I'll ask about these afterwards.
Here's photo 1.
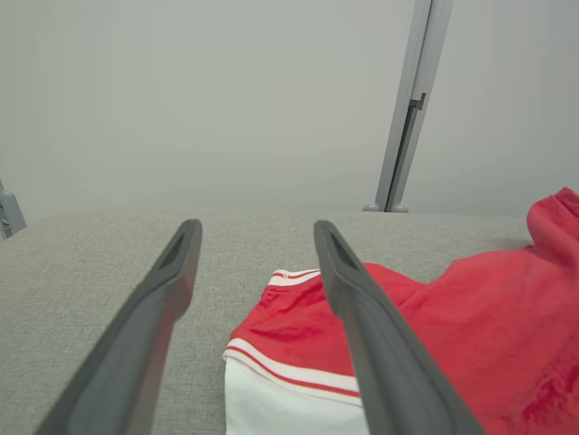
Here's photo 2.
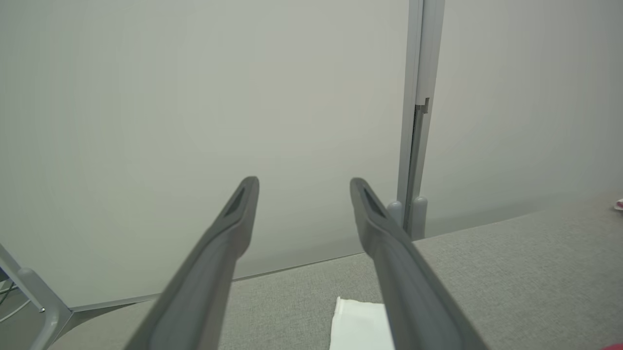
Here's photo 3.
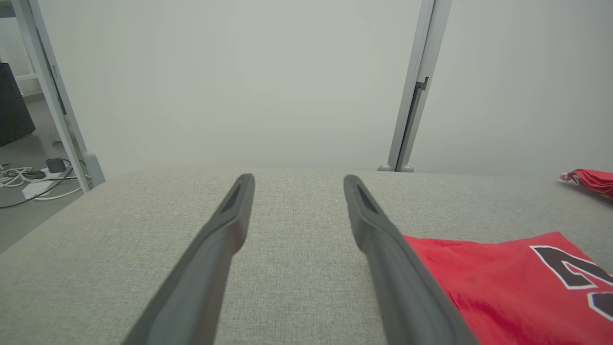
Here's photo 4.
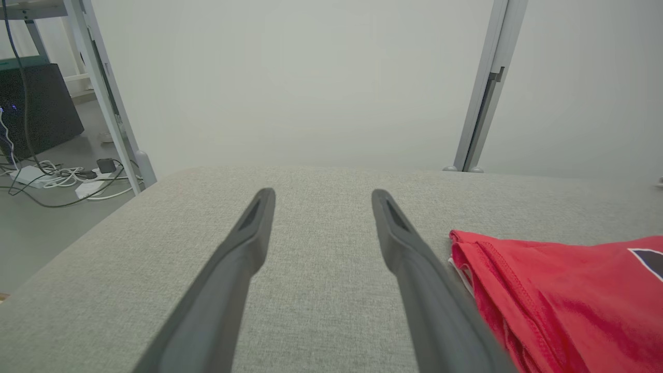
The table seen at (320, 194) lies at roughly 36.0 cm from the camera.
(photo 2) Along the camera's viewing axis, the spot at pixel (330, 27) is 44.7 cm out.
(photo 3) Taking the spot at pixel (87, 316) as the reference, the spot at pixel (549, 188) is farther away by 21.3 cm.
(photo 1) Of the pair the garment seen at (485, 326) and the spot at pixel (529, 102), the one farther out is the spot at pixel (529, 102).
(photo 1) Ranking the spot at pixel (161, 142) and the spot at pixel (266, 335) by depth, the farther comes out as the spot at pixel (161, 142).
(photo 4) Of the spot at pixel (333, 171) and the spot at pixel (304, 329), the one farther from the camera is the spot at pixel (333, 171).
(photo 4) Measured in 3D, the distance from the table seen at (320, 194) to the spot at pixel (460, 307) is 30.3 cm.
